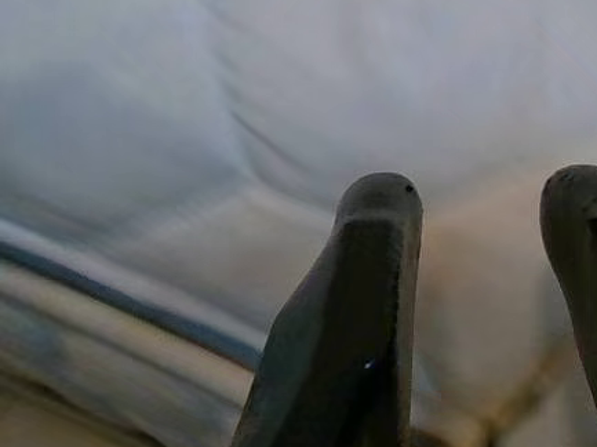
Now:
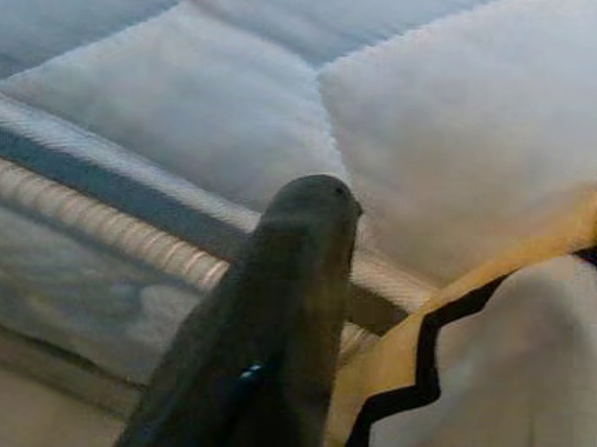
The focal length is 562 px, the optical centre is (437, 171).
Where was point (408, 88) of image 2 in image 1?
[463, 254]
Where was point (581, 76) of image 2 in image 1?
out of view
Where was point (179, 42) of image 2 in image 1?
[252, 215]
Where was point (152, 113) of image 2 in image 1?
[231, 277]
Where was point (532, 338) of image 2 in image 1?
out of view
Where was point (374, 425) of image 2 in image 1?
out of view
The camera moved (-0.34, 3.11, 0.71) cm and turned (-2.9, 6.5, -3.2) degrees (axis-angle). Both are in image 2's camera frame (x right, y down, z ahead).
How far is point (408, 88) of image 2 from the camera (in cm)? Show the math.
Same point in image 1: (463, 254)
Lens distortion: small
Corrected for the turn = (463, 254) rotated by (2.9, -6.5, 3.2) degrees = (395, 225)
Disparity in y = 225 - 88 = 137 px
Pixels from centre = 225 - 171 = 54 px
Depth = (focal length * move down - pixels from centre * move ahead) / disparity = (562 * 3.11 - 54 * 0.71) / 137 = (1747.82 - 38.34) / 137 = 1709.48 / 137 = 12.5 cm
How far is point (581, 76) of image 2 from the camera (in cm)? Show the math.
Same point in image 1: out of view, so can't triangulate
Depth by eye: about 12.2 cm
